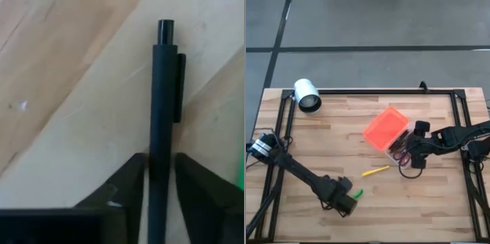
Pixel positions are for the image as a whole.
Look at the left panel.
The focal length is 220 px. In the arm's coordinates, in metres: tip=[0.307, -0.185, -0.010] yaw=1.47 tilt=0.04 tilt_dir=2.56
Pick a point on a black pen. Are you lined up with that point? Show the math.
Black pen: at (164, 101)
Where the gripper would land: (159, 161)
Offset right in the image ≈ 0.000 m
Offset up in the image ≈ 0.033 m
Image right, in the arm's axes = (cos(yaw), sin(yaw)) = (cos(1.47), sin(1.47)) = (0.101, 0.995)
Image up, in the arm's axes = (-sin(yaw), cos(yaw)) = (-0.995, 0.101)
Move = offset right × image right + offset up × image up = 0.000 × (0.101, 0.995) + 0.033 × (-0.995, 0.101) = (-0.033, 0.003) m
Goal = tip + move = (0.307, -0.185) + (-0.033, 0.003) = (0.274, -0.182) m
Distance to move = √((-0.033)² + 0.003²) = 0.033 m
Lined up (within 0.02 m)? 0.033 ≥ 0.02, so no
